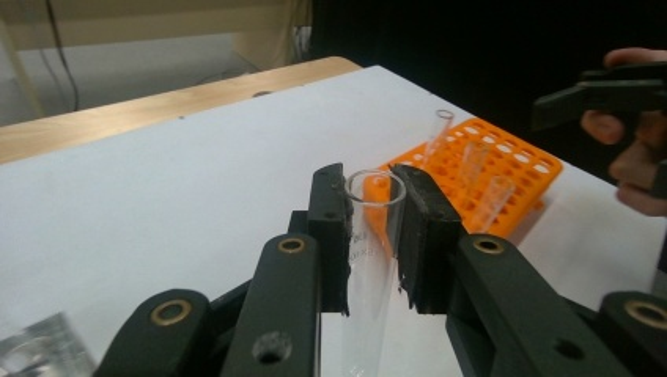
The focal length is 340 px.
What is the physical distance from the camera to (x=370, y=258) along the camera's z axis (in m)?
0.093

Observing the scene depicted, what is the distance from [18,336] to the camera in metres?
0.209

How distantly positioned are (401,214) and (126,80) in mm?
1992

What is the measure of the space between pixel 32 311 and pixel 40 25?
1363 millimetres

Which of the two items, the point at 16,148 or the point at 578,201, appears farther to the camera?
the point at 578,201

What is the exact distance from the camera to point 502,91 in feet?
3.355

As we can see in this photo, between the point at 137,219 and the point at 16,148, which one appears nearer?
the point at 137,219

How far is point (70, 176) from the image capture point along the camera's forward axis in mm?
321

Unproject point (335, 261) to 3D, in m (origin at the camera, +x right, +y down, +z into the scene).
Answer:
(0.001, 0.017, 0.082)

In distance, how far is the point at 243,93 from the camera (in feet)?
1.749

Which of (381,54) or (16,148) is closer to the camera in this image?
(16,148)

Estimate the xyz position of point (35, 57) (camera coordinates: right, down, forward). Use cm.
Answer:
(-105.4, -46.6, 120.0)

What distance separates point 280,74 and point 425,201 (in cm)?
57.3

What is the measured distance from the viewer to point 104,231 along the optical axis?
0.282 metres

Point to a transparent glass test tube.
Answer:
(370,259)

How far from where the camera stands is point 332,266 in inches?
3.23

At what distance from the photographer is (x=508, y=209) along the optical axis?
316mm

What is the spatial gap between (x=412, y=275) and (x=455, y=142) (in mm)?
348
